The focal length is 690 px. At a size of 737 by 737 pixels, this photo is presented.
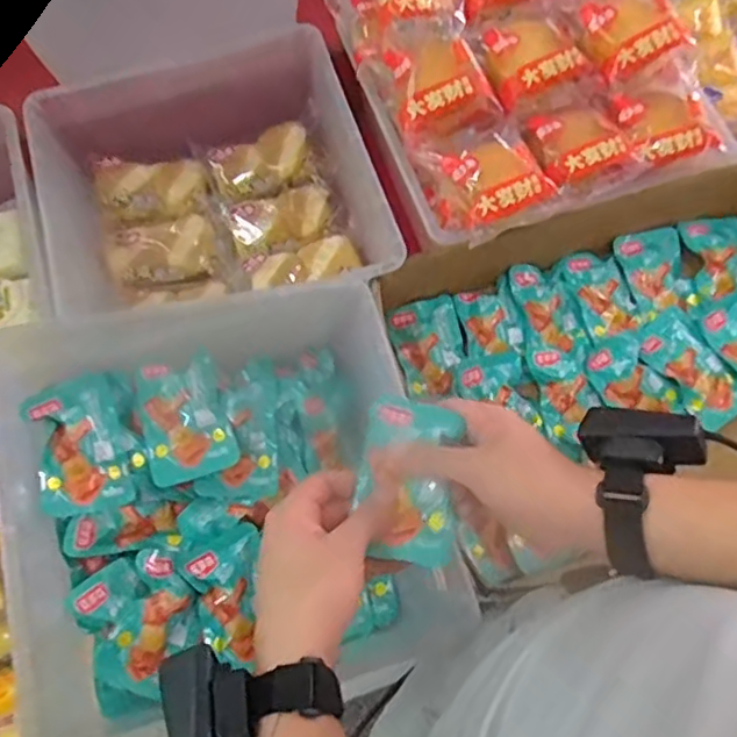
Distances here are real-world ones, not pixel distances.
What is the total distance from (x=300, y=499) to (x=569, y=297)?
35.0 centimetres

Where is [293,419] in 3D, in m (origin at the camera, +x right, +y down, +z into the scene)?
(-0.064, 0.043, 0.594)

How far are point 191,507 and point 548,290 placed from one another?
0.379 m

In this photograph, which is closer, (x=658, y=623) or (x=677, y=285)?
(x=658, y=623)

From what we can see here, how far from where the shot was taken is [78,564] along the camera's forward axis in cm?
53.9

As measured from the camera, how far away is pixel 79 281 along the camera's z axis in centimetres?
62.8

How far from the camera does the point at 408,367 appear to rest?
63.6 centimetres

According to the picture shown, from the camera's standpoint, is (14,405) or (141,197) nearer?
(14,405)

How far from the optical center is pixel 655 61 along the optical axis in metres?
0.615

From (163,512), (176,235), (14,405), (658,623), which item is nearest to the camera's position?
(658,623)

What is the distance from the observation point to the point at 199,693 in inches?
13.93

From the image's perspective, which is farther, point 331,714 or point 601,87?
point 601,87

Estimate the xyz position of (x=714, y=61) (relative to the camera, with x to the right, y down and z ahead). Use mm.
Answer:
(379, -337, 759)

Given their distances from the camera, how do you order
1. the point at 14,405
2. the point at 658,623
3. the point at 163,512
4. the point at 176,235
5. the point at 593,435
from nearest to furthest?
the point at 658,623 → the point at 593,435 → the point at 14,405 → the point at 163,512 → the point at 176,235

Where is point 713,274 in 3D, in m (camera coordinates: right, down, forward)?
(0.331, -0.090, 0.666)

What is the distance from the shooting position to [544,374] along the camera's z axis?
626 mm

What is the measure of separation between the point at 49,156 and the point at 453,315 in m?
0.416

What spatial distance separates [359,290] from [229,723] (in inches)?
14.10

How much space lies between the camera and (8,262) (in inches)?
28.00

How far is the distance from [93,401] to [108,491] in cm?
7.2

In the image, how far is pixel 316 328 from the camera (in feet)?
2.032

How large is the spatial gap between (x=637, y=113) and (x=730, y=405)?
275 mm

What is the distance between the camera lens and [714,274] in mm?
665
